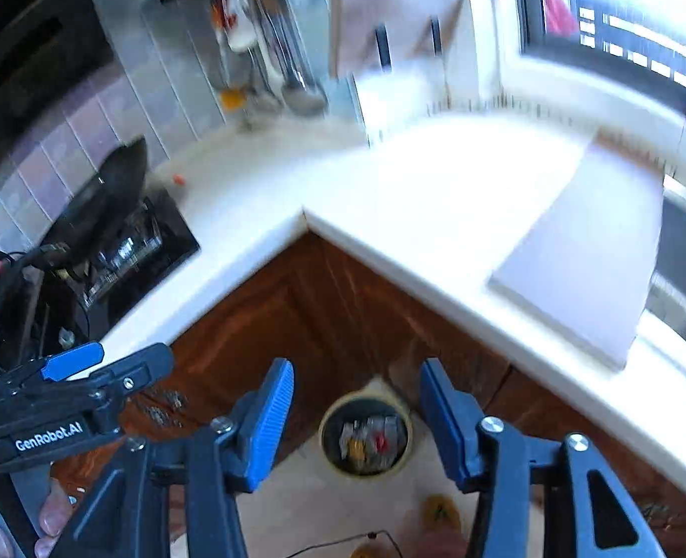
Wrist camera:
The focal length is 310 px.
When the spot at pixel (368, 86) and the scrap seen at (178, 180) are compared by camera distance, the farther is the scrap seen at (178, 180).
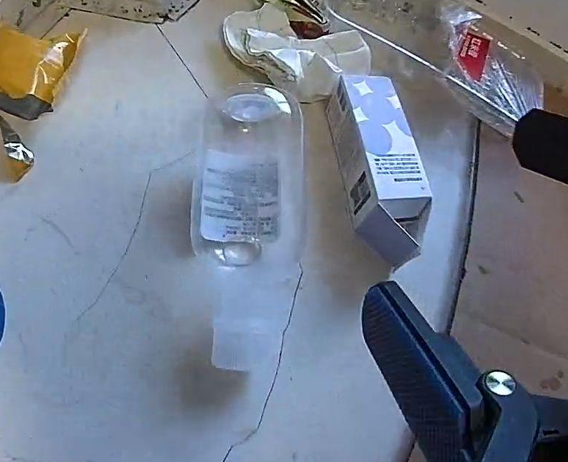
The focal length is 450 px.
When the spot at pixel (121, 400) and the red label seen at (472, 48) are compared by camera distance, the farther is the red label seen at (472, 48).
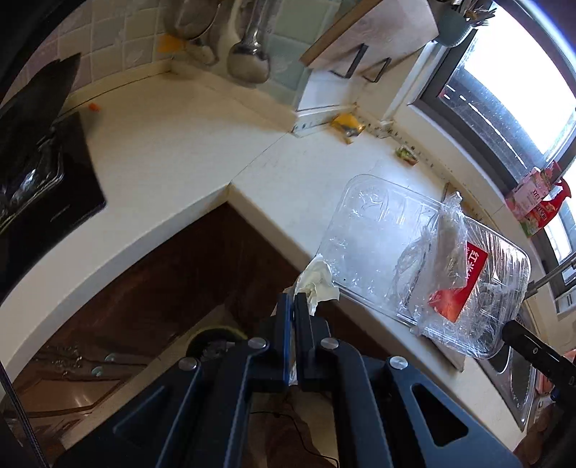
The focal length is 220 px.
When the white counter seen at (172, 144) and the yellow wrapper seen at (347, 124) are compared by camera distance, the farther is the yellow wrapper.
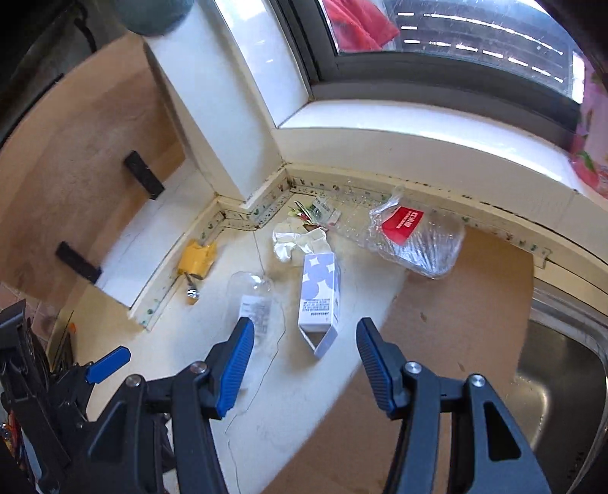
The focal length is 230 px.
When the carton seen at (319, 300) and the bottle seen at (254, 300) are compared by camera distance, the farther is the bottle.
